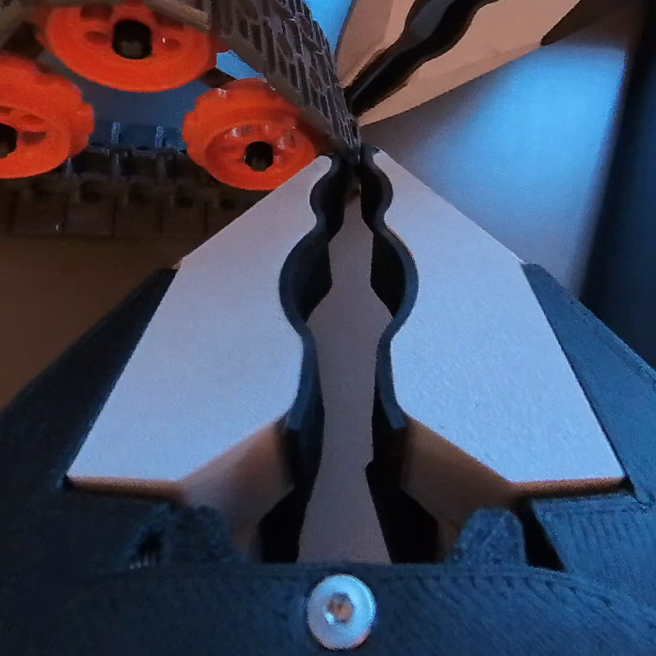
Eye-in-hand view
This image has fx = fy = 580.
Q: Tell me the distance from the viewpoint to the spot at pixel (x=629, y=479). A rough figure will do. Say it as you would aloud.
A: seven centimetres
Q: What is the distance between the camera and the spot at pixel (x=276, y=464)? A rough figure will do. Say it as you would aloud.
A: eight centimetres
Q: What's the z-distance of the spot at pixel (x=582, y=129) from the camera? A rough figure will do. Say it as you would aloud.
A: twenty-three centimetres
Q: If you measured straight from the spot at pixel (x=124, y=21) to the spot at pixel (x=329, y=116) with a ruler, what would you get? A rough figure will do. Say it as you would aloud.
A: four centimetres
